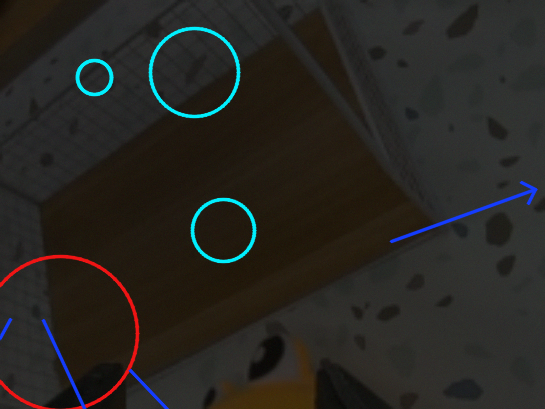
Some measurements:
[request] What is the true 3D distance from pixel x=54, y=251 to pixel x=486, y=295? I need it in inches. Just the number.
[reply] 13.3
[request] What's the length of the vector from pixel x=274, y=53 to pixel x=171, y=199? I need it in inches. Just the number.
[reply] 5.0
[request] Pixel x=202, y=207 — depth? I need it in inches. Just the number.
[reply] 18.8
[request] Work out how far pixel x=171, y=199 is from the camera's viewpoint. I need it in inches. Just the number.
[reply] 19.5
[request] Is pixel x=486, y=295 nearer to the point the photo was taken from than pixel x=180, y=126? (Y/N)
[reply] Y
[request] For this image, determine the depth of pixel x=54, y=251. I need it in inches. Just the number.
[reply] 21.4
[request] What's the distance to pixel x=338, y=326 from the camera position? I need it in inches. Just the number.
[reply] 15.9
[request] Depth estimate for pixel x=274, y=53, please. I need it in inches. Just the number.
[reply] 19.8
